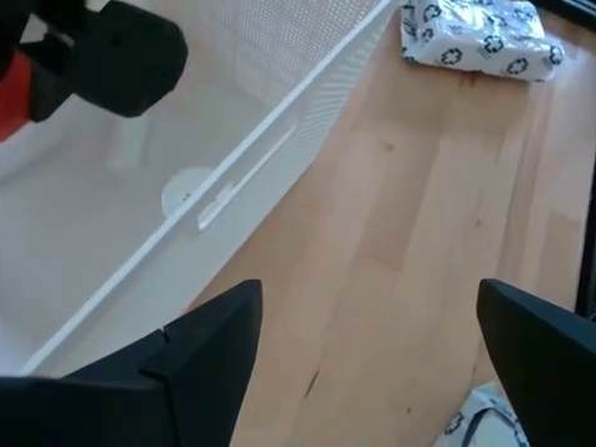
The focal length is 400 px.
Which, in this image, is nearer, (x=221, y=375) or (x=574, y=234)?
(x=221, y=375)

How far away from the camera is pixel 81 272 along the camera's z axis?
1.095 feet

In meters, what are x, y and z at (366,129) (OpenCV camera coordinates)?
(0.074, -0.099, 0.422)

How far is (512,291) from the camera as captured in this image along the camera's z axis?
9.1 centimetres

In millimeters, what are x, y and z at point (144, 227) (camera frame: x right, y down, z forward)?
(-130, 4, 350)

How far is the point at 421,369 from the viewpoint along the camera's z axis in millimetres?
345

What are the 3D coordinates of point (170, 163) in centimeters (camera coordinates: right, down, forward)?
(-11.5, -5.5, 37.3)

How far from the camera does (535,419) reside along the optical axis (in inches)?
3.05

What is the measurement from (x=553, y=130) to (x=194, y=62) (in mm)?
412

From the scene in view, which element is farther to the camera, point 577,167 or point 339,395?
point 577,167

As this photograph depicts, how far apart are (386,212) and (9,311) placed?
12.95 inches

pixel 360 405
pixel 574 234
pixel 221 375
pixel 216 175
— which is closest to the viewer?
pixel 221 375

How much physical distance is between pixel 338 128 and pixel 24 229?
0.967 feet

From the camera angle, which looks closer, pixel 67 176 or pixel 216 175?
pixel 216 175

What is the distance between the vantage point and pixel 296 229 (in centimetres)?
37.4

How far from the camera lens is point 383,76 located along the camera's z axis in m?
0.449

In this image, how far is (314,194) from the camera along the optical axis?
38.9 centimetres

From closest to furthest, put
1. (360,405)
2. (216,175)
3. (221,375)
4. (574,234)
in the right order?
(221,375)
(216,175)
(360,405)
(574,234)

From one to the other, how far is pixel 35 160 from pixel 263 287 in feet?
0.731

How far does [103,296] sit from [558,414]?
136 millimetres

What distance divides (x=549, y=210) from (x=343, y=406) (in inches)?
11.95

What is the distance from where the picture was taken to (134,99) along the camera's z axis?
227 mm

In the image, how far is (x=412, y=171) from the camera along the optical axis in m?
0.412
